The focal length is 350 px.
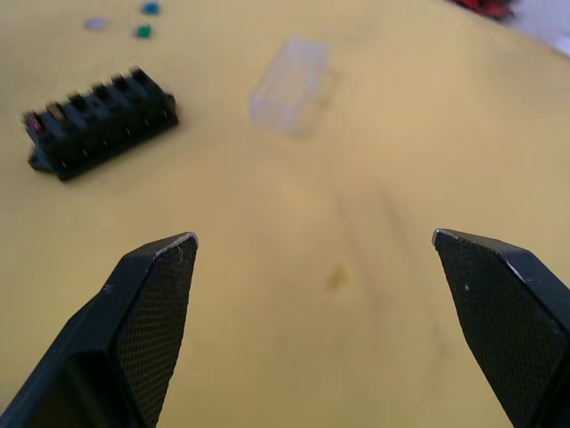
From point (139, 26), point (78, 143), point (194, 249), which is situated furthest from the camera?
point (139, 26)

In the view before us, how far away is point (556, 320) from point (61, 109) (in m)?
0.28

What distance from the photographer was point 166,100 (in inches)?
9.94

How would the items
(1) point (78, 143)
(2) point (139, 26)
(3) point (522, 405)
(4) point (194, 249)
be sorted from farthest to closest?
(2) point (139, 26) → (1) point (78, 143) → (4) point (194, 249) → (3) point (522, 405)

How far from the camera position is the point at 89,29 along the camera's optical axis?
34.7cm

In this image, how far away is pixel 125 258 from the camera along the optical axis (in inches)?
2.87

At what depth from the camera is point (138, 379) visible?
6.2 cm

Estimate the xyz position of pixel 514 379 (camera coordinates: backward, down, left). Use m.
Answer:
(-0.068, 0.033, -0.045)

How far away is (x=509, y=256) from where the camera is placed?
0.236ft

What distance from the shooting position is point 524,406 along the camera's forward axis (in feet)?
0.22

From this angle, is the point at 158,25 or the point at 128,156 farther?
the point at 158,25

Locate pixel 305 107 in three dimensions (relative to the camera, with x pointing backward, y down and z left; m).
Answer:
(-0.280, -0.083, -0.015)

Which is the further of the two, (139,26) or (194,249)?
(139,26)

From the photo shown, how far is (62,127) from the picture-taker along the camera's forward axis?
221 mm

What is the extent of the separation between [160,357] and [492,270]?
0.07m

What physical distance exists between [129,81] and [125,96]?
0.69 inches

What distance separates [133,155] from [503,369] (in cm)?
24.9

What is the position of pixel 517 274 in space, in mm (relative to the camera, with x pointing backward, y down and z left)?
(-68, 12, -45)

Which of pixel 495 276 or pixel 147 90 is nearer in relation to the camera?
pixel 495 276

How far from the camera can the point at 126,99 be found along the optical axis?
24.3 cm

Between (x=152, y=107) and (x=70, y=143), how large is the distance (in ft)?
0.19

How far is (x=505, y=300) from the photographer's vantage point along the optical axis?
0.231 feet

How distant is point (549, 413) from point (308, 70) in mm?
294
